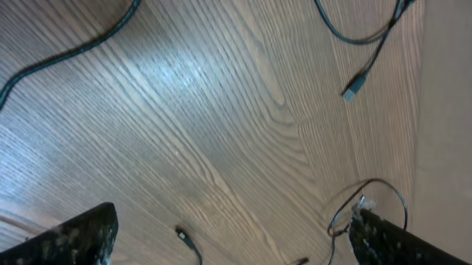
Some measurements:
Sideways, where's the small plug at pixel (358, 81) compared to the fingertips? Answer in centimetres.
Right: 17.4 cm
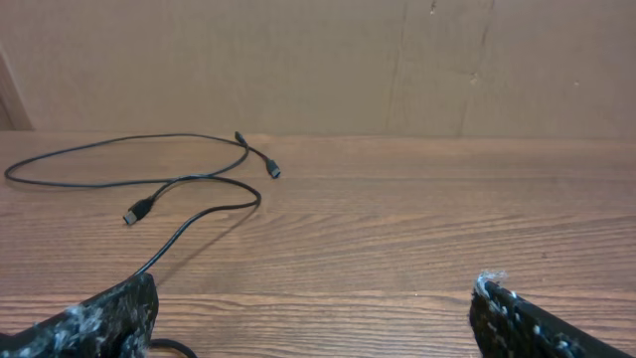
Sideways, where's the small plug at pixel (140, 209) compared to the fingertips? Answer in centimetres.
Left: 21.9 cm
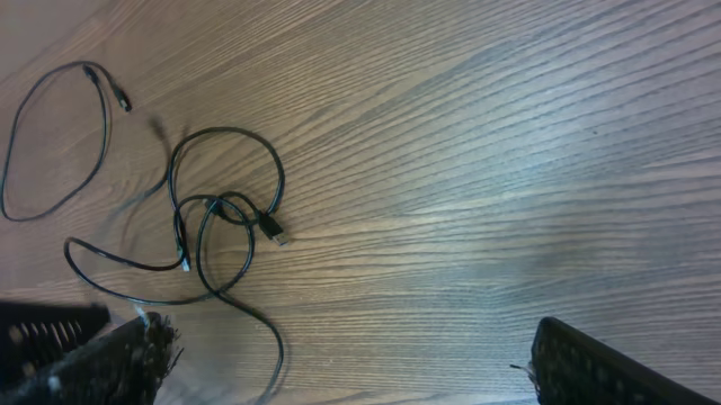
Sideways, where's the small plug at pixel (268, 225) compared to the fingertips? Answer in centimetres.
Left: 9.8 cm
